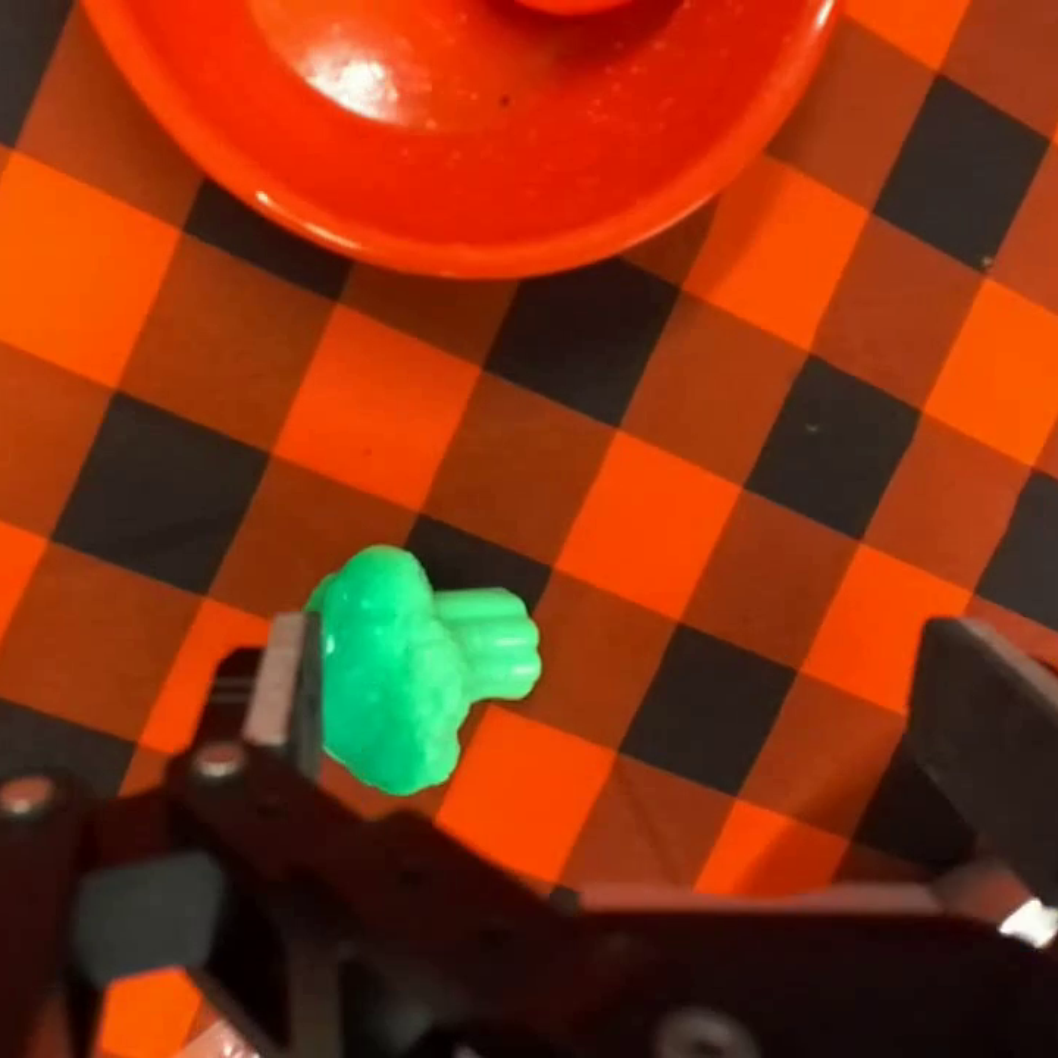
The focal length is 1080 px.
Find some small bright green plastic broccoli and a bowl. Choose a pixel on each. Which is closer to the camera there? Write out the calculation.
Small bright green plastic broccoli: at (431, 651), depth: about 24.0 cm
Bowl: at (470, 137), depth: about 27.0 cm
Depths: 24.0 < 27.0
Answer: small bright green plastic broccoli
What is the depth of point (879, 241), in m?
0.301
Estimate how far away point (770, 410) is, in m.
0.303
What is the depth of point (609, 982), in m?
0.078
